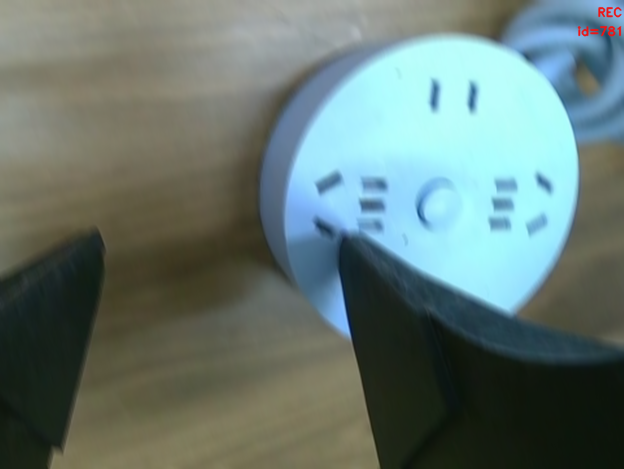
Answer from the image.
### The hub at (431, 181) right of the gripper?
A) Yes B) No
A

